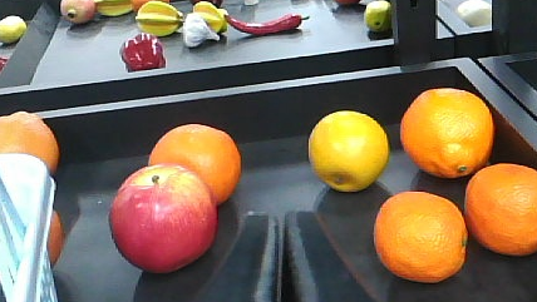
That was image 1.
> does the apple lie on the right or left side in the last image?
left
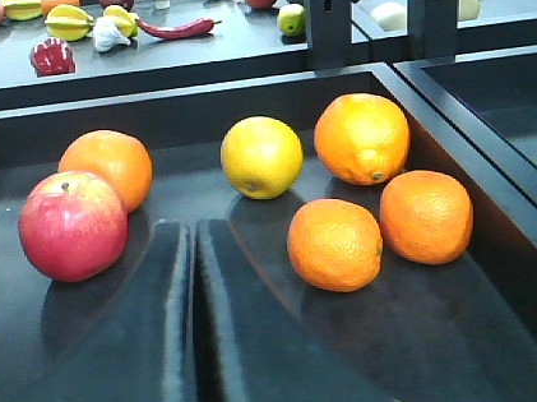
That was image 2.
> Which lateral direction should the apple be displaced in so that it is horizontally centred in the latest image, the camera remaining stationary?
right
